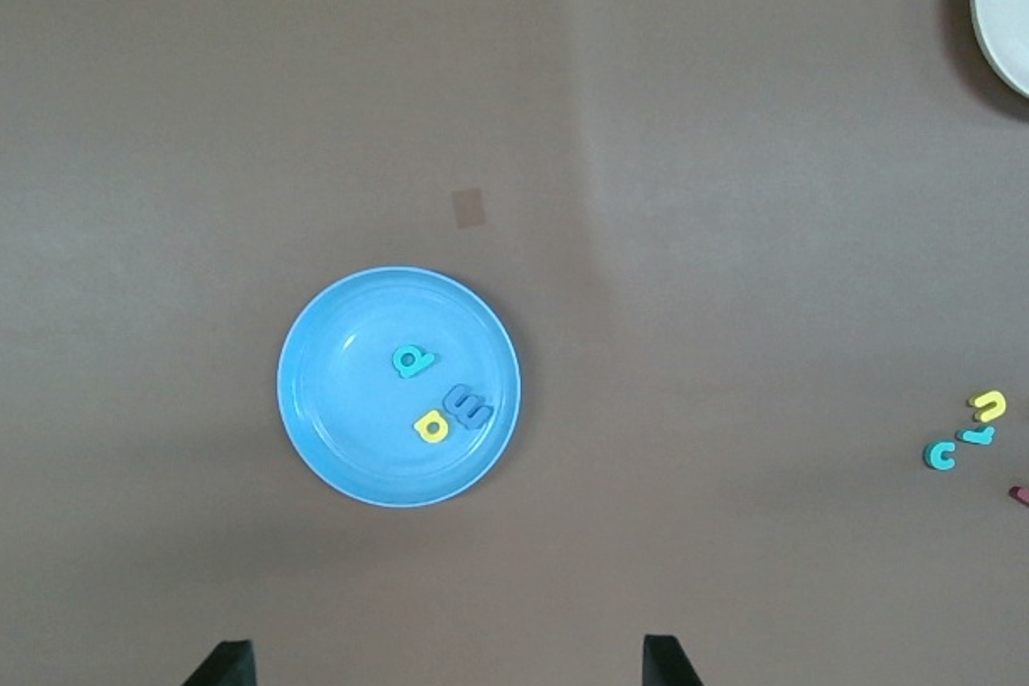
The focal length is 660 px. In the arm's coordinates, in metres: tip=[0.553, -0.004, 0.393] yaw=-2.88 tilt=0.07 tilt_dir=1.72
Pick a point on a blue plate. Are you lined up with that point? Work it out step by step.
Blue plate: pixel (399, 382)
Where the gripper would land: (485, 403)
Gap right in the image ≈ -0.073 m
Gap up in the image ≈ 0.018 m
Image right, in the arm's axes = (cos(yaw), sin(yaw)) = (cos(-2.88), sin(-2.88)) = (-0.966, -0.259)
Image up, in the arm's axes = (-sin(yaw), cos(yaw)) = (0.259, -0.966)
Move = gap right · image right + gap up · image up = -0.073 · (-0.966, -0.259) + 0.018 · (0.259, -0.966) = (0.075, 0.002) m
Target = tip + move = (0.553, -0.004) + (0.075, 0.002) = (0.628, -0.002) m
Length of the move = √(0.075² + 0.002²) = 0.075 m
Lined up (within 0.02 m)? 0.075 ≥ 0.02, so no
